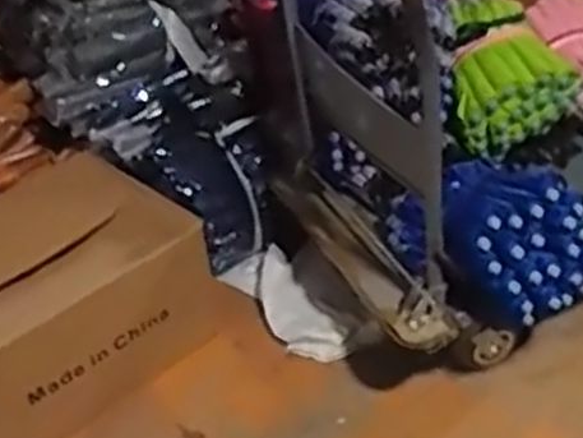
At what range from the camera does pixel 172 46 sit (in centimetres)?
191.9

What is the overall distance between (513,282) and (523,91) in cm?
40.0

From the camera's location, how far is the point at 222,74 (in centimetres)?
198.9

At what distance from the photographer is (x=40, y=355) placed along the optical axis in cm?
156.7

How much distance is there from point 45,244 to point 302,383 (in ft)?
1.959

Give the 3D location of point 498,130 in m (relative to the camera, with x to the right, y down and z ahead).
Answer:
(0.390, -0.166, 1.702)

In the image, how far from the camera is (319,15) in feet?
5.164

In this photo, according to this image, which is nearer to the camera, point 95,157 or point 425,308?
point 425,308

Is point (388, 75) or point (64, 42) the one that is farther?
point (64, 42)

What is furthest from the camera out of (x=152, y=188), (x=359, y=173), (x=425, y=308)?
(x=152, y=188)

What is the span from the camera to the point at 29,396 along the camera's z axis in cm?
158.1

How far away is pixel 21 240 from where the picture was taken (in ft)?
6.202

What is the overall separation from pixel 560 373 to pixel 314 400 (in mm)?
478

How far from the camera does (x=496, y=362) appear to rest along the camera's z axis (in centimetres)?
172.9

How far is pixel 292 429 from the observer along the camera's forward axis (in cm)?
167.2

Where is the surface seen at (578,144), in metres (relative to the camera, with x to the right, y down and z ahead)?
(0.598, -0.154, 1.870)

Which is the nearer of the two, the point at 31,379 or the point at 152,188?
the point at 31,379

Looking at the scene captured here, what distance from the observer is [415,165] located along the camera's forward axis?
64.49 inches

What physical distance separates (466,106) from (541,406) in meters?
0.580

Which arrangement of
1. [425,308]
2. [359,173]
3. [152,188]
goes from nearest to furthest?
[425,308] → [359,173] → [152,188]

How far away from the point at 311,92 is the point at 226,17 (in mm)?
313

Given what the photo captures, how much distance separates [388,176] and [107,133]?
2.021 ft

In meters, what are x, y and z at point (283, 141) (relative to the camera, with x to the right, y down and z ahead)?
(-0.015, -0.163, 1.921)
